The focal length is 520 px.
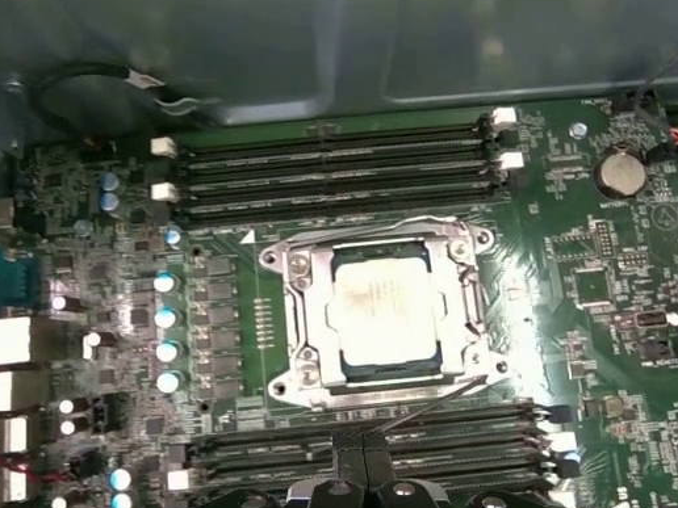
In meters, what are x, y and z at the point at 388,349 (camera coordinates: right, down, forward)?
(0.020, 0.039, 0.215)

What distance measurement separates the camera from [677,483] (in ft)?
0.709

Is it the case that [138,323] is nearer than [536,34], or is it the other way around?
[536,34]

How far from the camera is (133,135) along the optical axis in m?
0.237

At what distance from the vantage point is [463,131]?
0.235 metres

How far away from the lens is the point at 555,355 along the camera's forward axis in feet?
0.734

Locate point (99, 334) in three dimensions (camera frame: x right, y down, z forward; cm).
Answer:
(-9.8, 3.3, 21.1)

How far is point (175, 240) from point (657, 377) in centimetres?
21.4

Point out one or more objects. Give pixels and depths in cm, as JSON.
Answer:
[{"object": "green motherboard", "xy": [595, 323], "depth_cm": 22.7}, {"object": "cpu", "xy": [384, 309], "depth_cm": 21.7}]

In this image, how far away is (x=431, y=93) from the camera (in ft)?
0.756

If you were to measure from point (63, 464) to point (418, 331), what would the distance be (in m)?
0.155

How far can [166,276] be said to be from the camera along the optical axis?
21.7 centimetres

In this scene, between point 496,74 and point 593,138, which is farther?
point 593,138

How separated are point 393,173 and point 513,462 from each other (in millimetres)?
130

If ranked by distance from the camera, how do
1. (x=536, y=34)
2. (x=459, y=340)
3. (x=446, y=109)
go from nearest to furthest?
1. (x=536, y=34)
2. (x=459, y=340)
3. (x=446, y=109)

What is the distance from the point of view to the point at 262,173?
0.231m

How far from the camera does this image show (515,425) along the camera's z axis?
0.216m

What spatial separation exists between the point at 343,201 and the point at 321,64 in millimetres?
59
